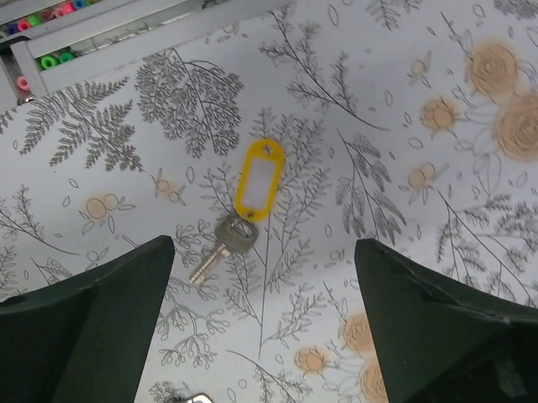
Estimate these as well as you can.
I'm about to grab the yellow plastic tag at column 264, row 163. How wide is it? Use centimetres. Probably around 2 centimetres.
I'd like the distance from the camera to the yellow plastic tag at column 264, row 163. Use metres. 0.19 metres from the camera.
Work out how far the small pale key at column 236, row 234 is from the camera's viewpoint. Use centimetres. It's about 20 centimetres away.
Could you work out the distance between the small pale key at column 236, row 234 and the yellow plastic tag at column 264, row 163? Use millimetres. About 46 millimetres apart.
